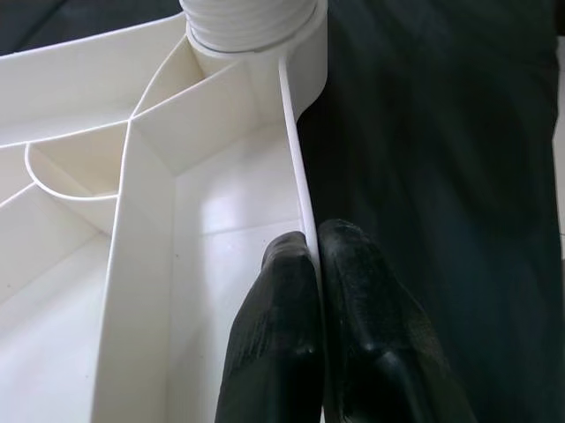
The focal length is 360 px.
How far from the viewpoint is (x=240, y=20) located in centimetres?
14.5

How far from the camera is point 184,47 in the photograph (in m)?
0.180

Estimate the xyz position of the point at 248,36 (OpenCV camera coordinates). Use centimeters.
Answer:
(-1.6, -7.4, 15.1)

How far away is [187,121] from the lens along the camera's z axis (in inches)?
6.63

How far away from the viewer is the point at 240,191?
171 mm

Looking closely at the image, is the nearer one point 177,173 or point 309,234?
point 309,234

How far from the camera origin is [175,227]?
165 mm

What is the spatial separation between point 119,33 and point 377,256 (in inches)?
7.97

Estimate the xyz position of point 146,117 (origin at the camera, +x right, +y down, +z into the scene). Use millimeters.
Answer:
(-62, -42, 159)

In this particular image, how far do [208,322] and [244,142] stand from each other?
0.092 meters

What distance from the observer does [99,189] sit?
185 mm

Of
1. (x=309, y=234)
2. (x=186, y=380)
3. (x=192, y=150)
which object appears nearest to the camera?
(x=309, y=234)

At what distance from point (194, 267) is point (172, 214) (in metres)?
0.030

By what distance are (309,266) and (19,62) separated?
235 millimetres

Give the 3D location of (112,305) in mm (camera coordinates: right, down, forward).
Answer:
(-56, 30, 115)

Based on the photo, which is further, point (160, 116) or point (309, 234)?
point (160, 116)

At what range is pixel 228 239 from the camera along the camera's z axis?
0.158 meters

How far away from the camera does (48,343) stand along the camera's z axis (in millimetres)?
159

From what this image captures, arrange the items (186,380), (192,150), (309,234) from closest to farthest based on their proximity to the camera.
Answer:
(309,234)
(186,380)
(192,150)

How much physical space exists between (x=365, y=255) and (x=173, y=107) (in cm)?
12.6

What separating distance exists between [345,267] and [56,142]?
16.4 cm

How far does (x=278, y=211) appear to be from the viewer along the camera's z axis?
0.161 m
